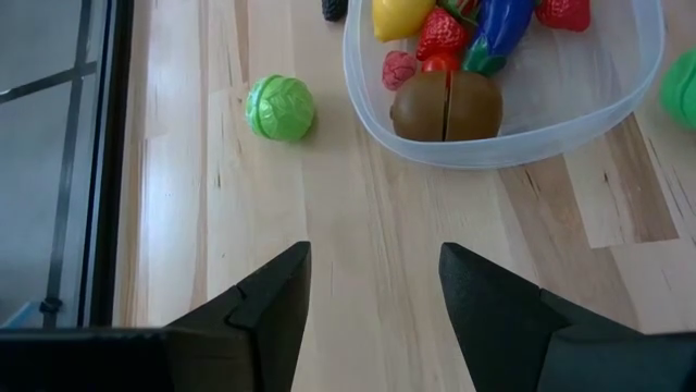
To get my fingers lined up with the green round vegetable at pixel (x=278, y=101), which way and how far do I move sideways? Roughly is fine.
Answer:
Left: 6 centimeters
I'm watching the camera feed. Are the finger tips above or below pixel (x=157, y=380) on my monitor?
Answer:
Above
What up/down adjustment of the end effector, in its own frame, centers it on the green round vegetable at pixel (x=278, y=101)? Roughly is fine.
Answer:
Up: 4 centimeters
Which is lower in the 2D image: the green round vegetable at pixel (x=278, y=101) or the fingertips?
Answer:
The fingertips
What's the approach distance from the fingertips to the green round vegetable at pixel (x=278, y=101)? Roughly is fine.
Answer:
16 centimeters
